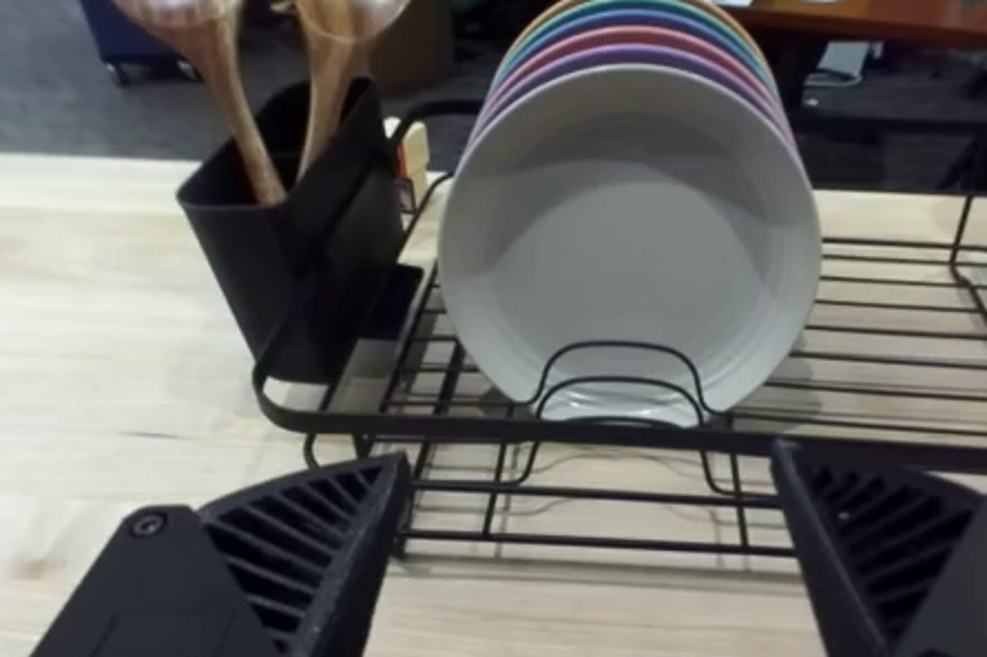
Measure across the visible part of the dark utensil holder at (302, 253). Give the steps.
Actual size ≈ 13.2 cm
Edge pixels: (261, 110), (367, 337)
Size in the image = √((367 − 261)² + (337 − 110)²) = 251 px
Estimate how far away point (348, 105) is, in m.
0.423
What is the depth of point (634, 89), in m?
0.345
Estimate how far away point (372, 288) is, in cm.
44.3
